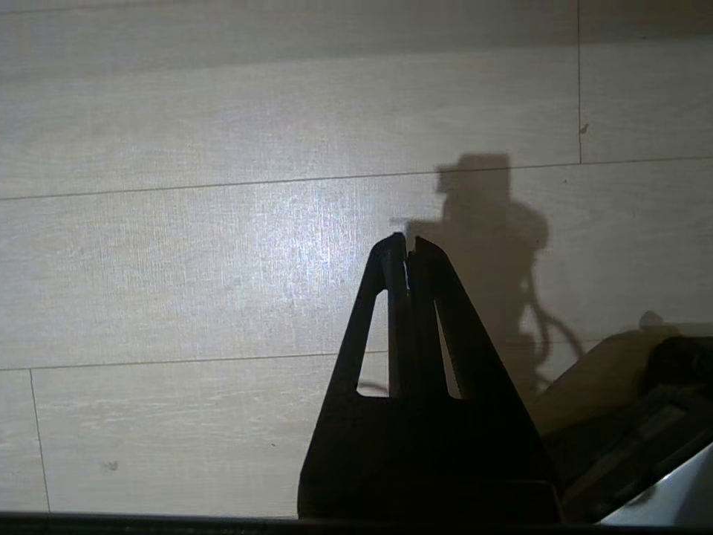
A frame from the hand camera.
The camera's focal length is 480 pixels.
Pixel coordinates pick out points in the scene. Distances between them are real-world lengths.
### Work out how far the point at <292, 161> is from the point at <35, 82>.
11.6 in

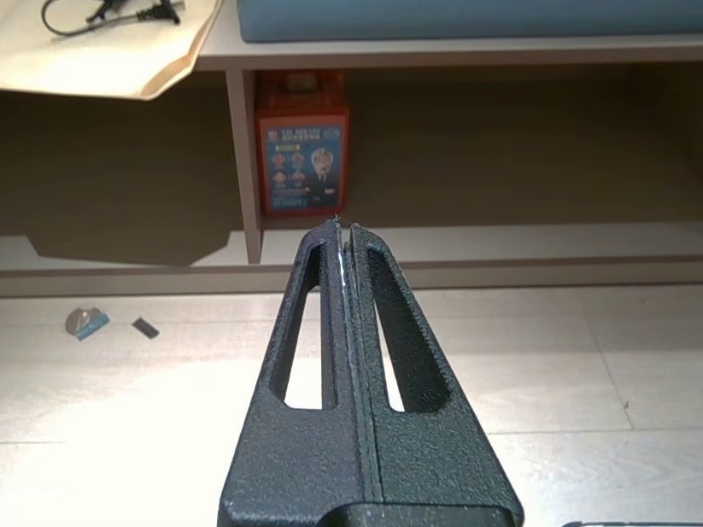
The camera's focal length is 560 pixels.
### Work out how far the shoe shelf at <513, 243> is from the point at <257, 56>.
20.4 in

